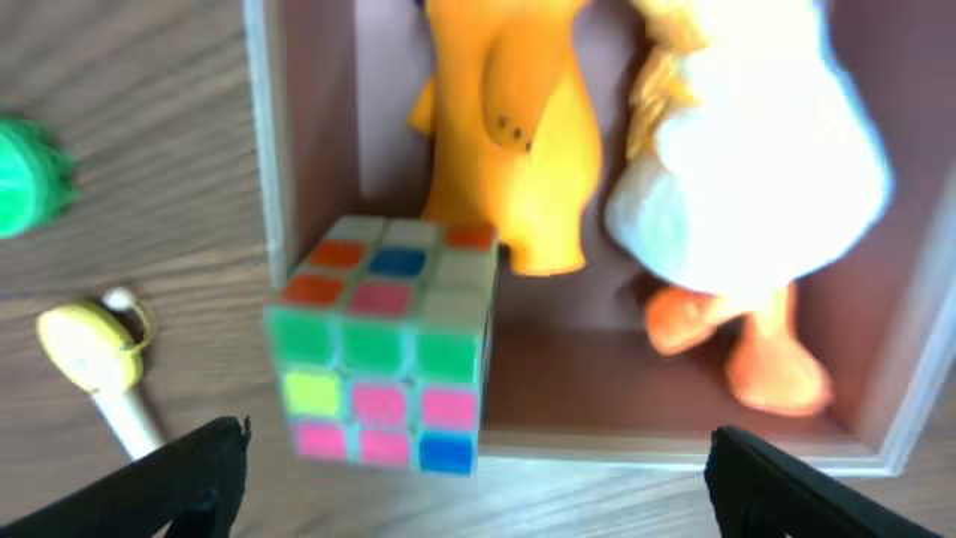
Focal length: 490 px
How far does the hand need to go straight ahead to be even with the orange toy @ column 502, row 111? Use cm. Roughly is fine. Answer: The fingertips would come level with the orange toy @ column 502, row 111 after a forward move of 8 cm.
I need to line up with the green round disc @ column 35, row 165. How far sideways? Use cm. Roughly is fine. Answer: Seen from the wrist camera, the green round disc @ column 35, row 165 is offset from the fingertips by 18 cm to the left.
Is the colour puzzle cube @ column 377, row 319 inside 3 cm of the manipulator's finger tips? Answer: no
